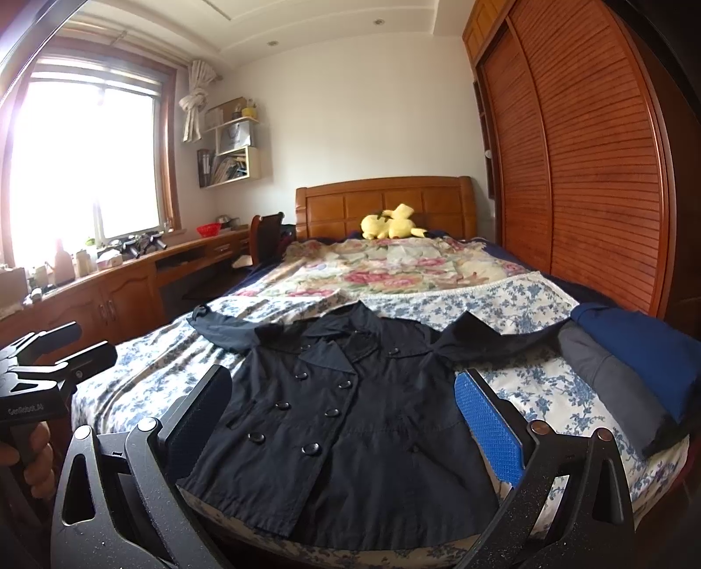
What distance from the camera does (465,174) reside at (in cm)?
191.9

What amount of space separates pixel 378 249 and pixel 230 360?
4.347 feet

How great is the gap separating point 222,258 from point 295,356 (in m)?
1.518

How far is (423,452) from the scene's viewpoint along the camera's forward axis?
0.294 meters

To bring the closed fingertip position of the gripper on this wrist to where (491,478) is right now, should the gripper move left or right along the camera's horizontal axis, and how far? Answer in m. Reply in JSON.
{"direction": "right", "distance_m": 0.181}

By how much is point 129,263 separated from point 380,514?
4.808 feet

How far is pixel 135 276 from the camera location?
1.095 m

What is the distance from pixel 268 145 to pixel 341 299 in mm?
1897

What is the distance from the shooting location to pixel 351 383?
0.500 m

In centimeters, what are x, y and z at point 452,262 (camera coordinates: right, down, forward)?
(58.2, -14.6, 134.1)

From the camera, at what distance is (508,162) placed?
4.377 ft

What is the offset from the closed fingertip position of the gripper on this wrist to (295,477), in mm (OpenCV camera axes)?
(-60, 200, 148)

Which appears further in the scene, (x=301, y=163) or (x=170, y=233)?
(x=301, y=163)

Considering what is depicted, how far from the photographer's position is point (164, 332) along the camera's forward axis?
79.8cm

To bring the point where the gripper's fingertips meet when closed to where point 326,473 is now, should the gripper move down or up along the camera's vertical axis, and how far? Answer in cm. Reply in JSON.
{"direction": "down", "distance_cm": 19.7}

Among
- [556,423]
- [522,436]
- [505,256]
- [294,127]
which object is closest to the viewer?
[522,436]

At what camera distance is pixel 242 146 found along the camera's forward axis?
1.962 metres

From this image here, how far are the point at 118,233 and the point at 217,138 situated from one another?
121.6 centimetres

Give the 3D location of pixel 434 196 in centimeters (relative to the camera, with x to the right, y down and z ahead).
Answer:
(72.7, -74.0, 195.4)

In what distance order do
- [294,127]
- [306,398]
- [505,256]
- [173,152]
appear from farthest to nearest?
[294,127], [173,152], [505,256], [306,398]

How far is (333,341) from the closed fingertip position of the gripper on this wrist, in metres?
0.542

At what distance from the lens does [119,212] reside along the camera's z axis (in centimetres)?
136.5

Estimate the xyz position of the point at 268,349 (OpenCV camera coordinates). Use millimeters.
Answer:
(-180, 144, 624)

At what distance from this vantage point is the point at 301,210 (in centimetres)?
218.8

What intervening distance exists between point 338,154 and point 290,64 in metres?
1.104

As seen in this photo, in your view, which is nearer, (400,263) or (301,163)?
(400,263)

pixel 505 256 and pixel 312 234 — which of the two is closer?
pixel 505 256
